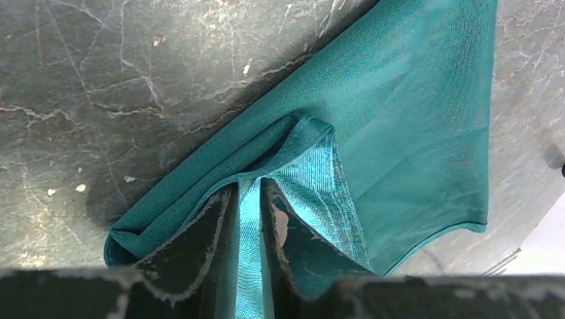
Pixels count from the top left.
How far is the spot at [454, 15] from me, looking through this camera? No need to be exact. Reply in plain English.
It's about 7 inches away.
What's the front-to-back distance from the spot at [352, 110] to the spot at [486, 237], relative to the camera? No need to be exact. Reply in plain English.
Roughly 13 inches farther from the camera.
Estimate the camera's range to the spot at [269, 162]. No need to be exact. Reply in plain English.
The camera is 6 inches from the spot at [269, 162].
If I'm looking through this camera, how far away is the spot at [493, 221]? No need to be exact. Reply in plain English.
It's roughly 19 inches from the lens.
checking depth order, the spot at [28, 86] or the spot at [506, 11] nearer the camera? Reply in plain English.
The spot at [28, 86] is the nearer one.
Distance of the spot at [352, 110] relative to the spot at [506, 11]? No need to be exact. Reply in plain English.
Best guess: 4 inches.
